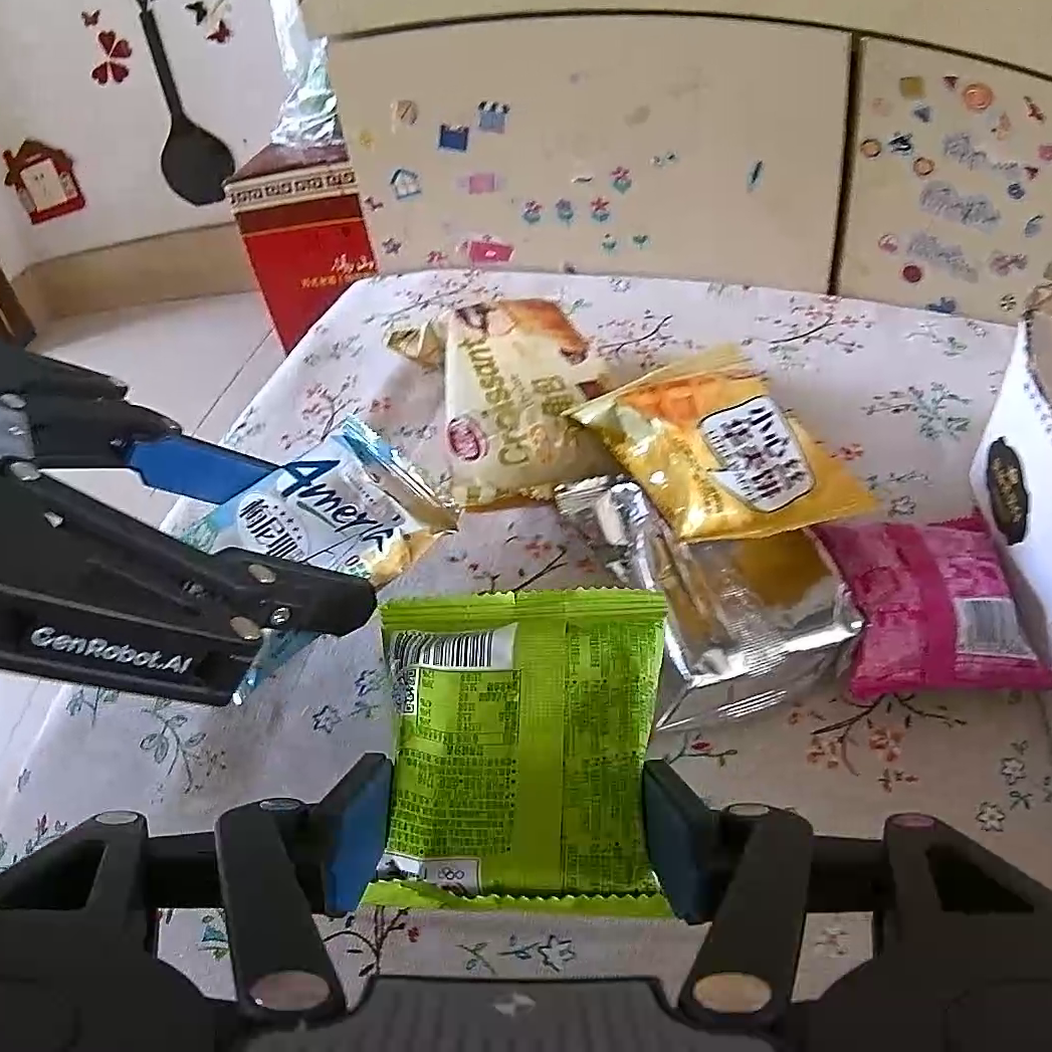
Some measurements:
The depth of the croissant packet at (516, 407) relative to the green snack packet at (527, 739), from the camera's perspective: farther.
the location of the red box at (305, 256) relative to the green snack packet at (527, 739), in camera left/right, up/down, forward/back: 8 inches left, 14 inches up and 19 inches forward
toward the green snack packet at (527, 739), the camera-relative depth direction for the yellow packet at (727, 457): closer
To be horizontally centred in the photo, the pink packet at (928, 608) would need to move left.
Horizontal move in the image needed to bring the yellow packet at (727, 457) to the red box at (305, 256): left.
